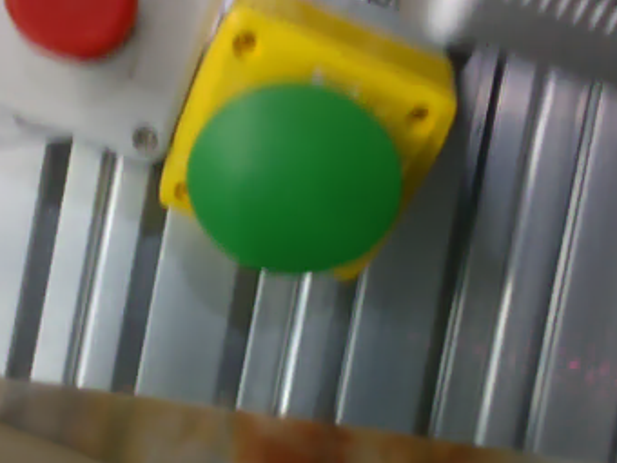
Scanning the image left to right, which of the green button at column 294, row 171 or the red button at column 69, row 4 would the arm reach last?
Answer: the green button
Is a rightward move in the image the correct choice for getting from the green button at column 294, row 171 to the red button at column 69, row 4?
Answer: no
